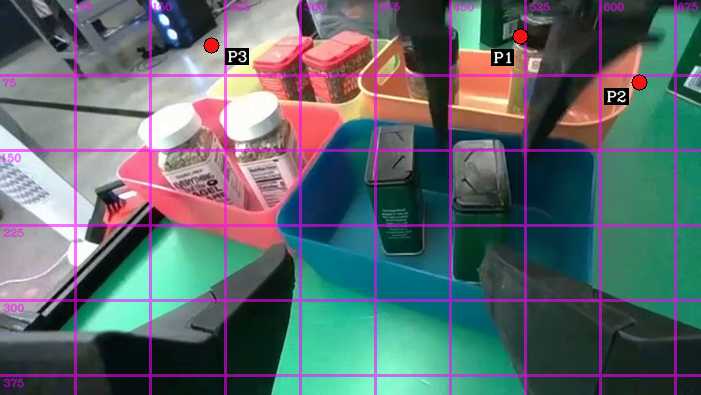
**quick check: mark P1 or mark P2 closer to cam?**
mark P1

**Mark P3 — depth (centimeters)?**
317.8

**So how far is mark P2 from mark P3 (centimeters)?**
346.4

